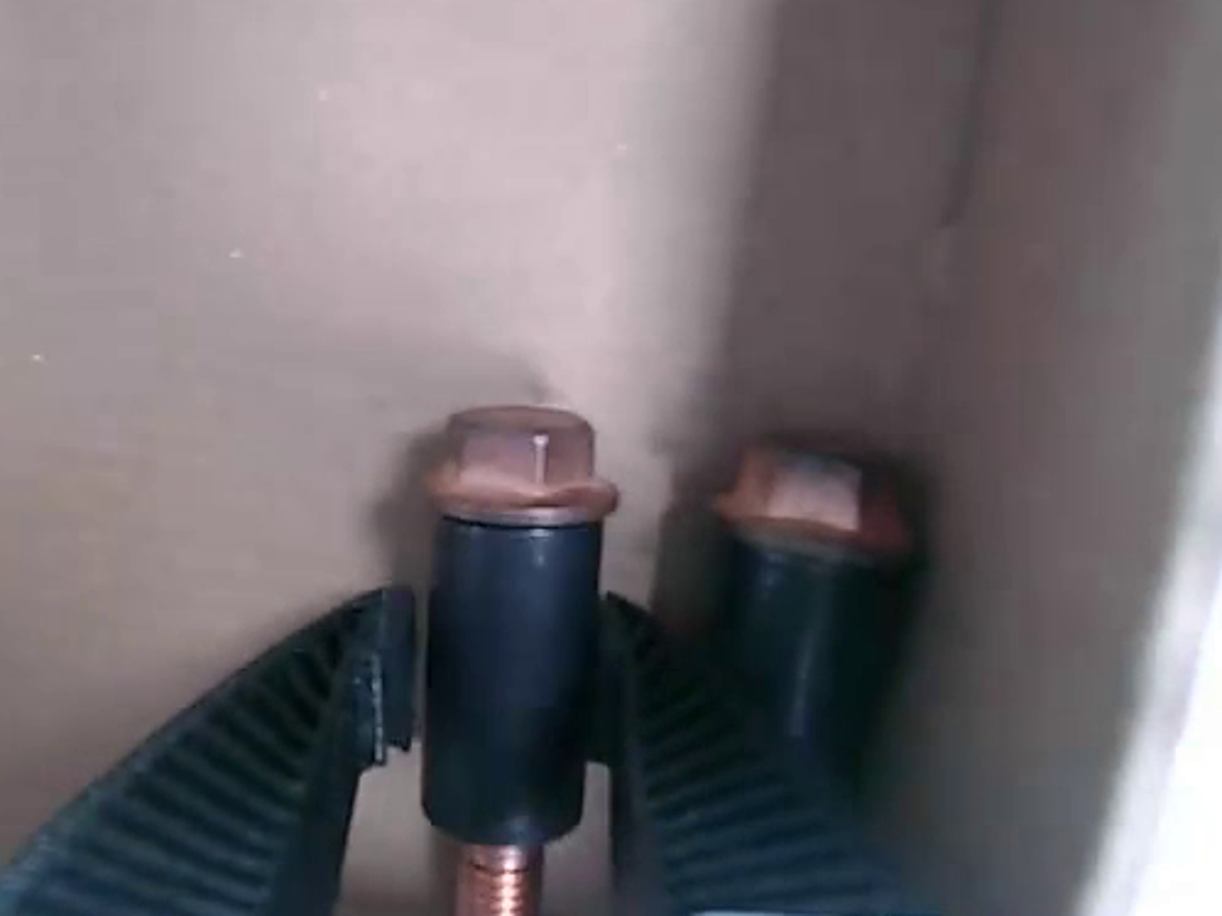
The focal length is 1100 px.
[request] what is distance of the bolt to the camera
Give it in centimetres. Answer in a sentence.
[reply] The camera sees the bolt at a depth of 11.4cm.
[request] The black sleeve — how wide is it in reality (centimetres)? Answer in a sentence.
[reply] The real width of the black sleeve is roughly 1.9cm.
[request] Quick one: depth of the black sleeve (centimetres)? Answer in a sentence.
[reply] The camera is separated from the black sleeve by 11.9cm.
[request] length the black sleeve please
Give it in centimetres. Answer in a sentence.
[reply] In the real world, the longest dimension of the black sleeve is about 3.5cm.
